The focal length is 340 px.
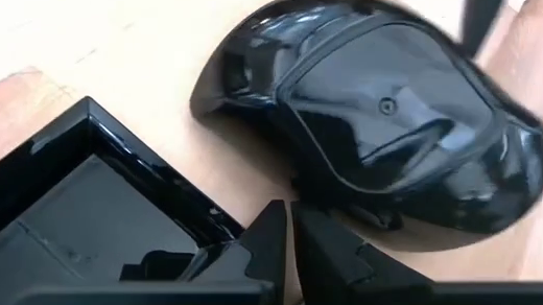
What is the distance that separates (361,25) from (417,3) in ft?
0.384

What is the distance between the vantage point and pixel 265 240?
7.5 cm

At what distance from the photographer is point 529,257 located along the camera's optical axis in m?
0.139

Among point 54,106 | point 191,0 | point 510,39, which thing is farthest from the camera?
point 510,39

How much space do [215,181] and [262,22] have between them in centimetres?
5.1

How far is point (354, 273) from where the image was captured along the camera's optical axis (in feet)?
0.201

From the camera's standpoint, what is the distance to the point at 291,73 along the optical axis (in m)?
0.089

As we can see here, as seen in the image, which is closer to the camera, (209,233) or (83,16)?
(209,233)

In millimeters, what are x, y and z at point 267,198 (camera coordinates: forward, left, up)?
(113, 1, -16)

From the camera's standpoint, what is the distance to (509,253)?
137mm

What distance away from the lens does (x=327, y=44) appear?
0.090 meters

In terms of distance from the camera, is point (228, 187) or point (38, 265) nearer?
point (38, 265)

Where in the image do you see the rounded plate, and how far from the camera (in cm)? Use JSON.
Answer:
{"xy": [383, 124], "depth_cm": 8.7}

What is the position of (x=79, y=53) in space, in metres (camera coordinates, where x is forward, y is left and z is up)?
(0.115, 0.067, 0.034)

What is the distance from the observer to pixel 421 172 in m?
0.086

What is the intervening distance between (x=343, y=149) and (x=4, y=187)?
0.088m

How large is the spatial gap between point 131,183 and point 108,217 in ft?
0.039

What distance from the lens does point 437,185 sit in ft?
0.282
